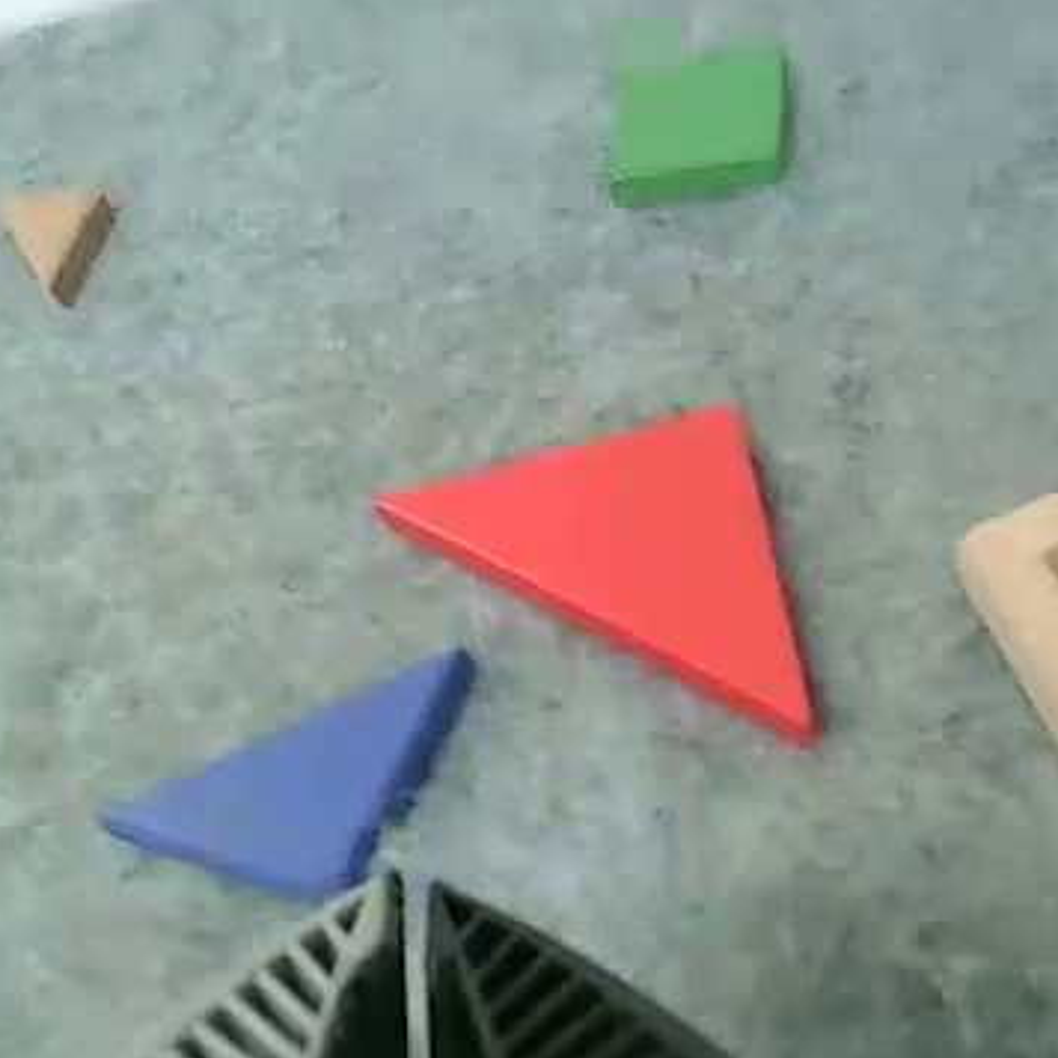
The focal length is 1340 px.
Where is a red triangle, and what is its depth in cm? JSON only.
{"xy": [634, 533], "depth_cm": 22.6}
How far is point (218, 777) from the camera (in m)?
0.229
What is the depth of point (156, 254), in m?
0.332
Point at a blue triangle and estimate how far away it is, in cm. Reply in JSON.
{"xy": [283, 815], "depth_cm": 22.0}
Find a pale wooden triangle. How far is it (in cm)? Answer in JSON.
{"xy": [57, 230], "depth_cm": 34.1}
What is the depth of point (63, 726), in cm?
25.5
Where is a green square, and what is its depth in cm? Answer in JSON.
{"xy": [705, 120], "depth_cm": 28.5}
